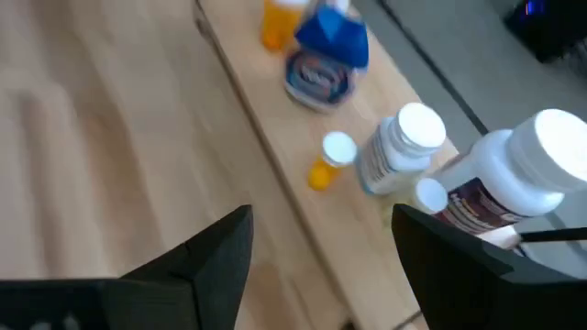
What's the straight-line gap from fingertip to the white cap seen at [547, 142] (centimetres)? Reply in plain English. roughly 15.2 centimeters
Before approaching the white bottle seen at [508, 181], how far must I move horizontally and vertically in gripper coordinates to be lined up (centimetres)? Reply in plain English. It's 12.4 centimeters right and 2.1 centimeters down.
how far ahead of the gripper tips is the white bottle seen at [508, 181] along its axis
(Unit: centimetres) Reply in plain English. 7.9 centimeters ahead.
